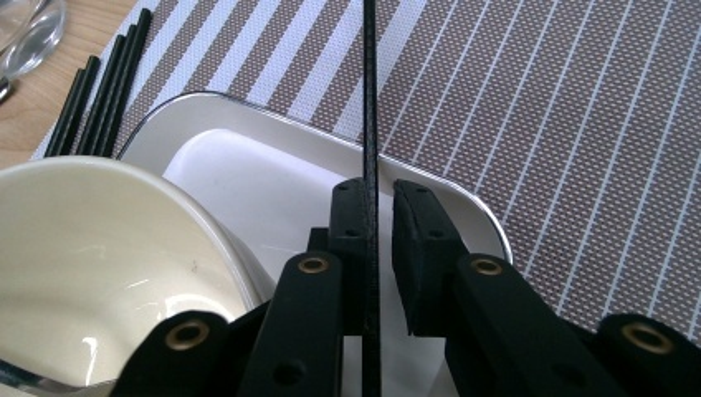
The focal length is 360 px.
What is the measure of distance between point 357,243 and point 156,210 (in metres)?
0.053

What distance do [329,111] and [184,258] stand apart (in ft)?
0.265

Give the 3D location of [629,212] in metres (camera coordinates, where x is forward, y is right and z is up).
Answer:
(0.122, 0.095, -0.005)

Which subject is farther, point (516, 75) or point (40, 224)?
point (516, 75)

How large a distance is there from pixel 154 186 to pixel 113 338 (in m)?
0.088

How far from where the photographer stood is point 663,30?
0.136 meters

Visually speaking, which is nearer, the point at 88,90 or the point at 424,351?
the point at 424,351

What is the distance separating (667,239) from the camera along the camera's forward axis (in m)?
0.118

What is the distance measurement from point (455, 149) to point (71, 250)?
13.3 centimetres

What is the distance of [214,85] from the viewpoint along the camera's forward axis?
169 mm

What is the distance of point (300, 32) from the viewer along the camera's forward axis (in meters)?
0.168

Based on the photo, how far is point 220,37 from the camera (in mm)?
176

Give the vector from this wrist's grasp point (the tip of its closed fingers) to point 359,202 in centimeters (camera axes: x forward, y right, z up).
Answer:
(-2.0, -0.6, 0.5)

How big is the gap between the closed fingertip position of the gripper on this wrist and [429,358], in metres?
0.050

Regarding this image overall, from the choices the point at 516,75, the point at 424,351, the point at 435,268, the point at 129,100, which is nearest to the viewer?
the point at 435,268

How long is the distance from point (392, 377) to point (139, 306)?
9.4cm

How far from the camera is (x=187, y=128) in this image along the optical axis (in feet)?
0.509

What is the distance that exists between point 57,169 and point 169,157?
0.073m

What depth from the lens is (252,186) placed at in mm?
148

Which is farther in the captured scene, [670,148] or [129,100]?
[129,100]

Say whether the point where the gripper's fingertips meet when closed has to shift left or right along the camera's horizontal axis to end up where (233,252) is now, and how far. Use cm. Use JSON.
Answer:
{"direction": "left", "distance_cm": 2.9}

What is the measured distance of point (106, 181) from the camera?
8.5 centimetres

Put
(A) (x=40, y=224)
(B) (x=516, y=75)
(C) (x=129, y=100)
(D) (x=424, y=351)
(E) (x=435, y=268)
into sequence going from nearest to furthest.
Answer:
(E) (x=435, y=268) → (A) (x=40, y=224) → (D) (x=424, y=351) → (B) (x=516, y=75) → (C) (x=129, y=100)

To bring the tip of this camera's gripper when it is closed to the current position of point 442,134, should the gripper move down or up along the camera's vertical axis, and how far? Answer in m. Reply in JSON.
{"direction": "up", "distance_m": 0.031}

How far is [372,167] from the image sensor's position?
0.345 ft

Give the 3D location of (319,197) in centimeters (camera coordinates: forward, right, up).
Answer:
(14.1, -1.2, 0.0)

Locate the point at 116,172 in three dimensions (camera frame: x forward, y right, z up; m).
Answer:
(0.081, -0.053, 0.006)
